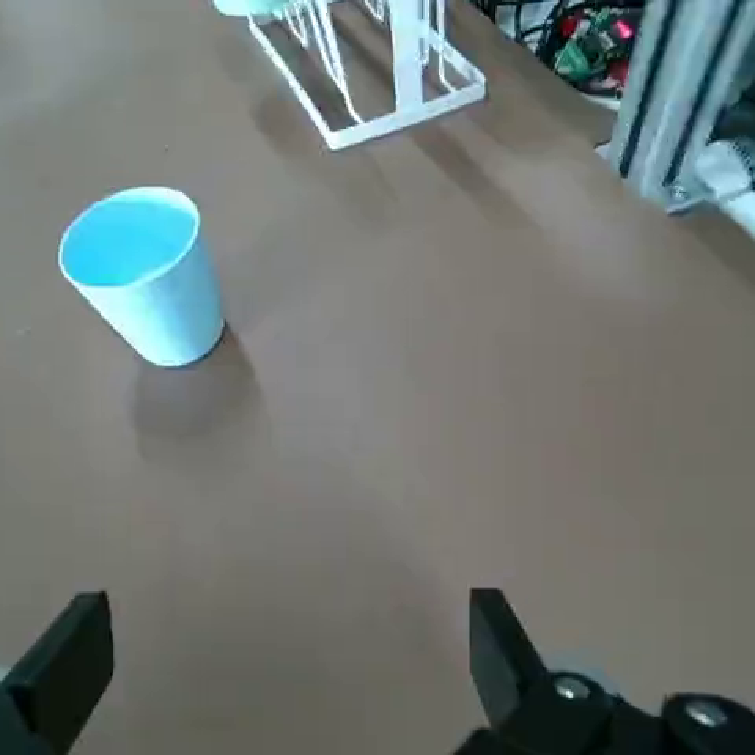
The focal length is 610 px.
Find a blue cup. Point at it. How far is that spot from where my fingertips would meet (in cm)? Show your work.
Where the fingertips would meet: pixel (295, 593), depth ≈ 15.6 cm
Blue cup: pixel (132, 252), depth ≈ 35.9 cm
Forward = object depth - fingertip depth = 35.9 - 15.6 = 20.3 cm
Right of the fingertips ≈ -10.7 cm
Down from the fingertips ≈ -13.0 cm
Distance = √(forward² + right² + down²) = √(20.3² + (-10.7)² + (-13.0)²) = 26.4 cm
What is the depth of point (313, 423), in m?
0.34
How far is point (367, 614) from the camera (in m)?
0.28
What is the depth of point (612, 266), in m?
0.37
